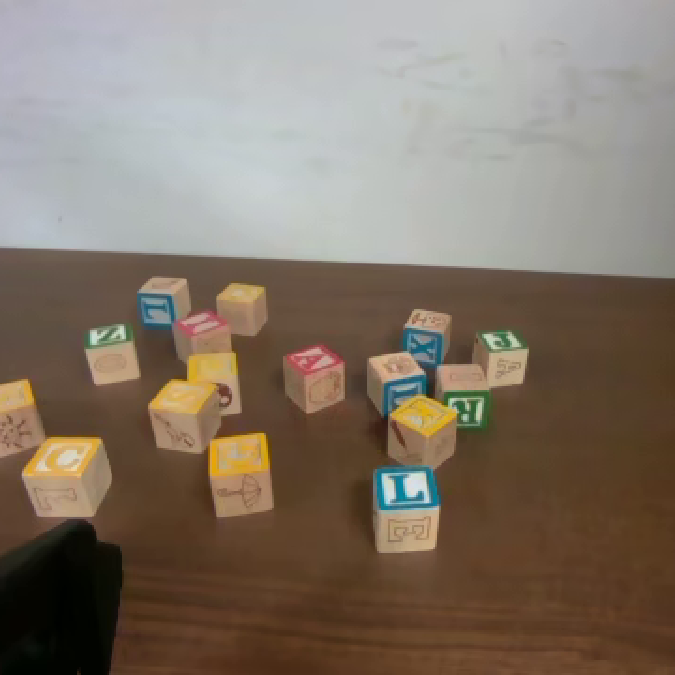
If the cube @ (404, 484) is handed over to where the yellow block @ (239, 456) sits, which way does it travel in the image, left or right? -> Left.
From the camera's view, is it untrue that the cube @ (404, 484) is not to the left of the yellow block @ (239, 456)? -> No.
